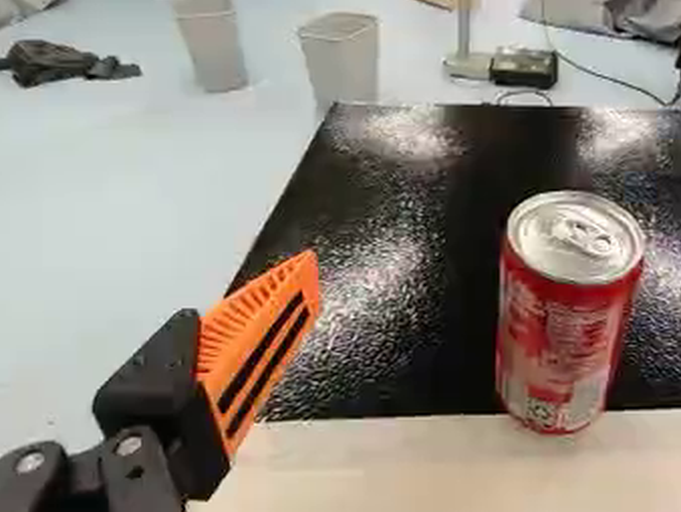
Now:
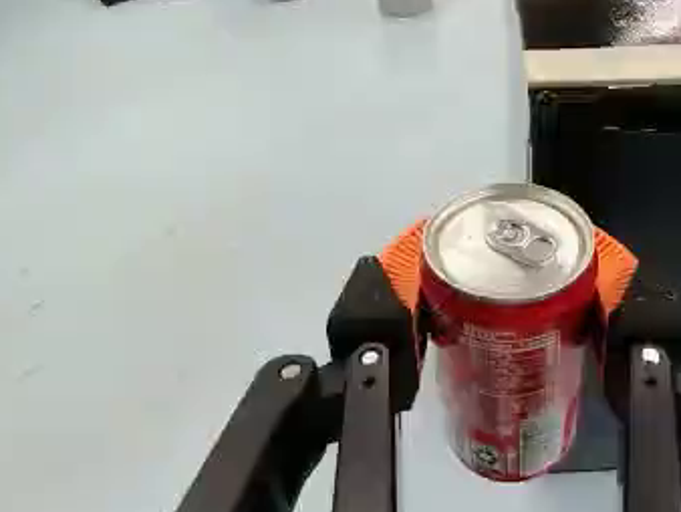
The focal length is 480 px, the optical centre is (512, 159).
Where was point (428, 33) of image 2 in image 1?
hidden
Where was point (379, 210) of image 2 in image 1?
hidden
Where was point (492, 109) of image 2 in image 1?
hidden
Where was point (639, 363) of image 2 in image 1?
on the gripper
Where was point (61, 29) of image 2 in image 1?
out of view
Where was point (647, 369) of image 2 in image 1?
on the gripper
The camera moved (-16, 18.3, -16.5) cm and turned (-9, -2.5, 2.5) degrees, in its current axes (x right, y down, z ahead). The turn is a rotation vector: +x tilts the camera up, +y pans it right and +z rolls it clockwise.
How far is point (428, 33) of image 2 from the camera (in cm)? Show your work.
In image 1: hidden, so can't triangulate
Depth by eye: about 212.7 cm
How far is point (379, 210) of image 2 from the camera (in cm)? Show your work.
In image 1: hidden, so can't triangulate
Depth by eye: about 131.7 cm
